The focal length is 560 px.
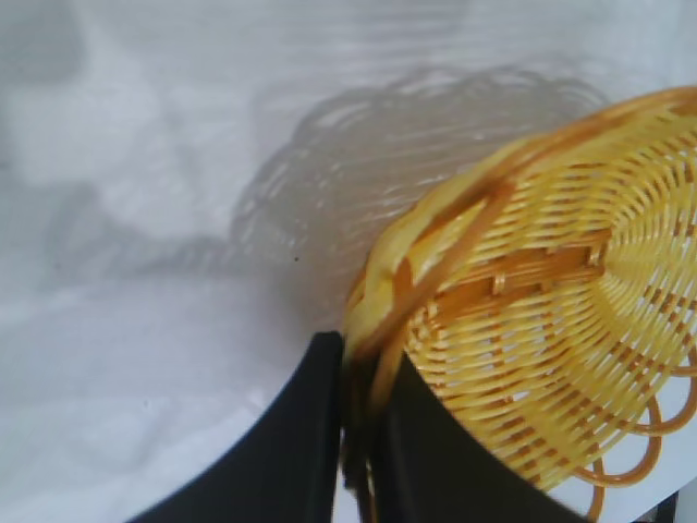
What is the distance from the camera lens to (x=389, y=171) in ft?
0.542

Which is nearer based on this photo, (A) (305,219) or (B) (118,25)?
(B) (118,25)

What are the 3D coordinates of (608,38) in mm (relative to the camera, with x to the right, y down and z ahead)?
(89, -73, 199)

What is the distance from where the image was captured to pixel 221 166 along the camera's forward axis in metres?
0.140

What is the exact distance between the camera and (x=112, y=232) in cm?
13.1

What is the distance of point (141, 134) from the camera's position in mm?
129

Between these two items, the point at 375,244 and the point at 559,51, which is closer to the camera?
the point at 375,244

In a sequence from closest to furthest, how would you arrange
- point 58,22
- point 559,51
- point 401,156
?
point 58,22, point 401,156, point 559,51

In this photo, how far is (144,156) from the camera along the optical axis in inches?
5.14

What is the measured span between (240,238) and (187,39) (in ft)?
0.161

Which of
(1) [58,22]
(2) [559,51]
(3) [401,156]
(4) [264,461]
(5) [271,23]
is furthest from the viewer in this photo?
(2) [559,51]

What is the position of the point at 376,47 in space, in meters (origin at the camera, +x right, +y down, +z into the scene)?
(0.006, -0.055, 0.155)

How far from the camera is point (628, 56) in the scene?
0.676ft

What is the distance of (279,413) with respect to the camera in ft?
0.285

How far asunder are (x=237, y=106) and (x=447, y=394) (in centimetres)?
10.6

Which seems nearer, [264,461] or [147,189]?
[264,461]

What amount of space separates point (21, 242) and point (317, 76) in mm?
80

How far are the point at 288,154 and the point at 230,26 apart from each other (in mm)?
33

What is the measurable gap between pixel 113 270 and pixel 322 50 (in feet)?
0.249

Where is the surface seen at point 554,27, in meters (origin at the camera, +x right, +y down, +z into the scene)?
(0.065, -0.072, 0.186)

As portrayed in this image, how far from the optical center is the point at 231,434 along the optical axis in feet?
0.521

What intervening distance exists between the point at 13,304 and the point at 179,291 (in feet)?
0.115

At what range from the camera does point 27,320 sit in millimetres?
126
